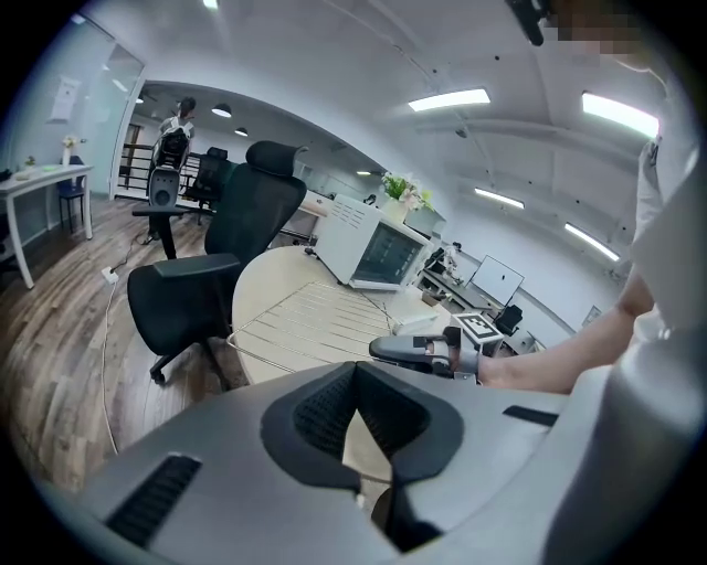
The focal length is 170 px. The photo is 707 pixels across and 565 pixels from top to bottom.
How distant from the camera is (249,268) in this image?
1.326 ft

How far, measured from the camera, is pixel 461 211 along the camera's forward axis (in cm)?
455.8

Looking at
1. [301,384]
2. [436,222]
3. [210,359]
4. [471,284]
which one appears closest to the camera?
[301,384]

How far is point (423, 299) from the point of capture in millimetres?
825

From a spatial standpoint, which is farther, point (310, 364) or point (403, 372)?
point (310, 364)

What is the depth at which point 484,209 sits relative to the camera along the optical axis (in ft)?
13.015

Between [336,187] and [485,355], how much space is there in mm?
4907

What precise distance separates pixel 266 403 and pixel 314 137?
4.661 m

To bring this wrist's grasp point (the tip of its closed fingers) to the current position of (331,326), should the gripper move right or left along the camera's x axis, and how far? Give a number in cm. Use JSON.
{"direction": "left", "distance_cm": 5.8}

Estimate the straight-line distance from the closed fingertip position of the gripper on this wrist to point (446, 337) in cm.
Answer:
16.0

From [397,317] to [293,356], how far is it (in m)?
0.378

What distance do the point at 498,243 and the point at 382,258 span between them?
480.2 cm

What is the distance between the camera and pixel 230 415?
45mm

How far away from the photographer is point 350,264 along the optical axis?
0.507 meters

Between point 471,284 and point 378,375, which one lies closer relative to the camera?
point 378,375

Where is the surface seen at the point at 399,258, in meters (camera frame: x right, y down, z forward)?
(0.216, -0.114, 0.771)

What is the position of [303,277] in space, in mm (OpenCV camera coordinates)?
(-157, -16, 499)

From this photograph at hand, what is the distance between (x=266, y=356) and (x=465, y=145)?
4.544 meters

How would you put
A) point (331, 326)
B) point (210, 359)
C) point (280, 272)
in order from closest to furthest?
1. point (331, 326)
2. point (280, 272)
3. point (210, 359)

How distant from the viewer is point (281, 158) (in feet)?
1.859

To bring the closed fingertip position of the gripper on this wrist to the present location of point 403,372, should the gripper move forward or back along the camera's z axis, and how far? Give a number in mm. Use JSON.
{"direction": "back", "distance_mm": 20}

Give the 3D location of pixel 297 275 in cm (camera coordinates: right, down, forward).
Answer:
(-17.3, -2.3, 49.4)

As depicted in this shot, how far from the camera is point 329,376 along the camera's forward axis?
0.086 m

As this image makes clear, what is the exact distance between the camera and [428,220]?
523.9cm

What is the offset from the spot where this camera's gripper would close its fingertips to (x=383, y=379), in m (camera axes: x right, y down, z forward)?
(0.008, -0.002, -0.029)

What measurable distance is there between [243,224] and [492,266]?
5.235 meters
